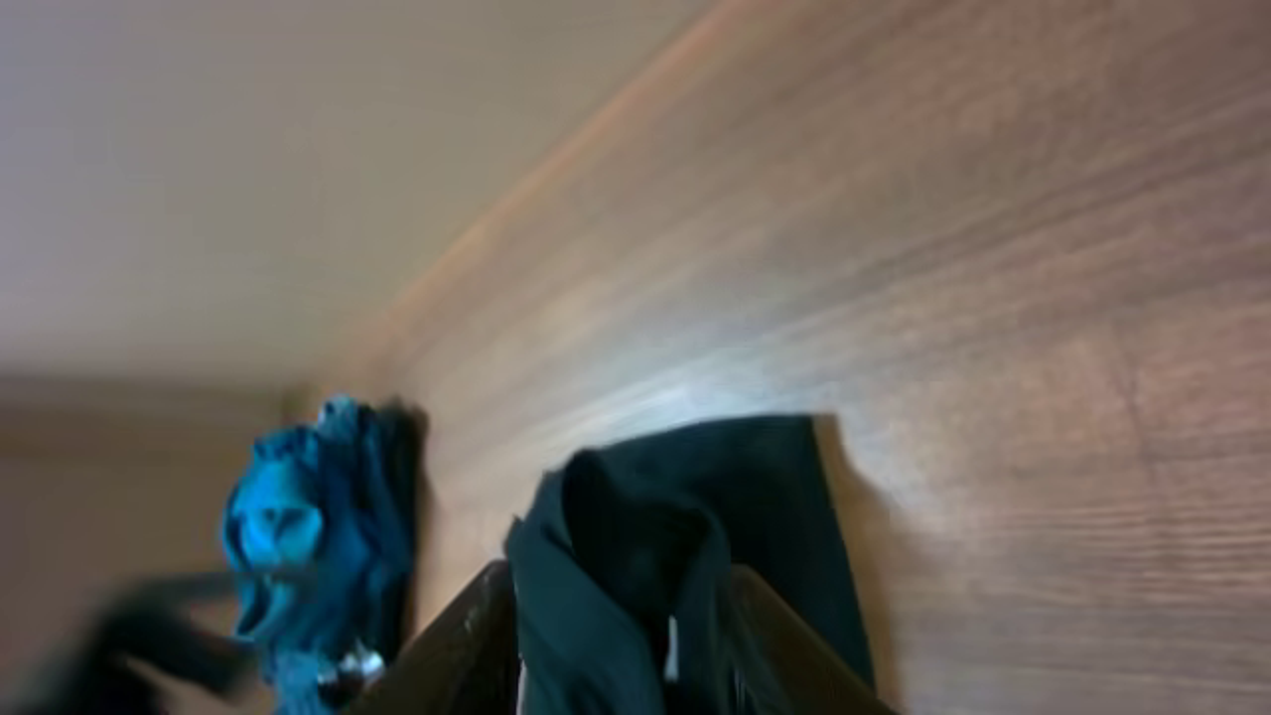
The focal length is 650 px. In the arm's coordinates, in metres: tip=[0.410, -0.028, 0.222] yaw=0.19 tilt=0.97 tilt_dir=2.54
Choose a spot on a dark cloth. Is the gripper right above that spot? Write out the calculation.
Dark cloth: pixel (690, 499)
Where the gripper would land: (1049, 528)
Offset right in the picture ≈ -0.167 m
Offset up in the picture ≈ 0.009 m
Picture right, in the arm's axes = (cos(yaw), sin(yaw)) = (cos(0.19), sin(0.19)) = (0.982, 0.189)
Picture up, in the arm's axes = (-sin(yaw), cos(yaw)) = (-0.189, 0.982)
Move = offset right · picture right + offset up · picture up = -0.167 · (0.982, 0.189) + 0.009 · (-0.189, 0.982) = (-0.166, -0.023) m
Target = tip + move = (0.410, -0.028) + (-0.166, -0.023) = (0.244, -0.051) m
Distance to move = √((-0.166)² + (-0.023)²) = 0.168 m
Lined up (within 0.02 m)? 0.168 ≥ 0.02, so no
